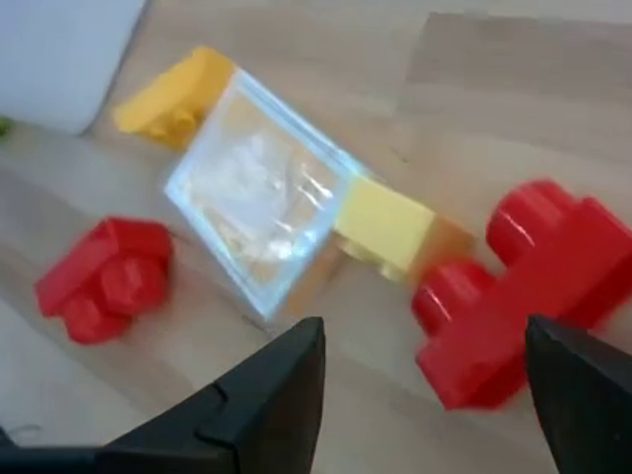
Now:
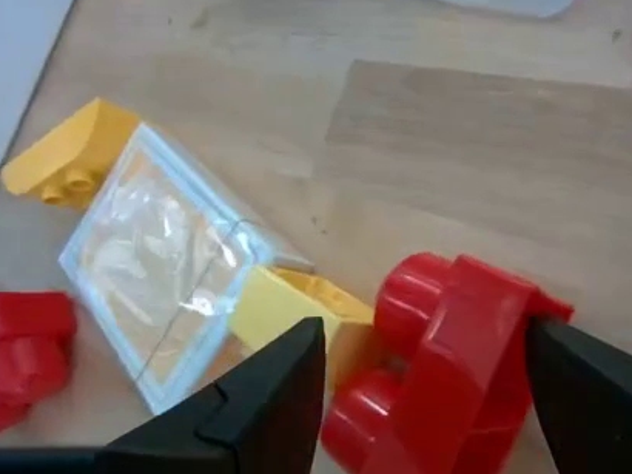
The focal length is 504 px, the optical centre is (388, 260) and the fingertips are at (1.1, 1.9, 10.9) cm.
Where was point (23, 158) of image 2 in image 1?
[136, 99]
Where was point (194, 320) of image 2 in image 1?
[293, 235]
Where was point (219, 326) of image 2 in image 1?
[317, 238]
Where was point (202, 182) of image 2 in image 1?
[300, 120]
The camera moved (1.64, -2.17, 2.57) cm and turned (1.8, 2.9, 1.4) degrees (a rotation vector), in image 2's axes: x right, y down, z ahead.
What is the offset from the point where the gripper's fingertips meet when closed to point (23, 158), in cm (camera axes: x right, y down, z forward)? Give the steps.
Same point in image 1: (136, 99)
Lens distortion: small
With the camera's turn undone = (136, 99) rotated by (-1.8, -2.9, -1.4) degrees = (102, 119)
Shift in x = 102 - 23 = 79 px
Pixels from centre = 102 - 388 = -286 px
Depth = (focal length * move right - pixels from centre * move ahead) / shift = (504 * 1.64 - (-286) * 2.57) / 79 = (826.56 - (-735.02)) / 79 = 1561.58 / 79 = 19.8 cm
Right of the camera ~ -14.6 cm
Down from the camera ~ -4.0 cm
From the fingertips = (right, down, depth) - fingertips = (-14.6, -4.0, 19.8) - (1.1, 1.9, 10.9) = (-15.7, -5.9, 8.9) cm
If I closed now, would that point be between the fingertips? no
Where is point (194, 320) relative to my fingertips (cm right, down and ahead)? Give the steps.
Same point in image 1: (293, 235)
Lens distortion: small
With the camera's turn undone = (293, 235) rotated by (-1.8, -2.9, -1.4) degrees = (266, 253)
Shift in x = 266 - 194 = 72 px
Pixels from centre = 266 - 388 = -122 px
Depth = (focal length * move right - pixels from centre * move ahead) / shift = (504 * 1.64 - (-122) * 2.57) / 72 = (826.56 - (-313.54)) / 72 = 1140.1 / 72 = 15.8 cm
Right of the camera = (x - centre x) * depth / focal length = (194 - 388) * 15.8 / 504 = -6.1 cm
Down from the camera = (y - centre y) * depth / focal length = (320 - 260) * 15.8 / 504 = 1.9 cm
From the fingertips = (right, down, depth) - fingertips = (-6.1, 1.9, 15.8) - (1.1, 1.9, 10.9) = (-7.2, 0.0, 4.9) cm
If I closed now, would that point be between the fingertips? no
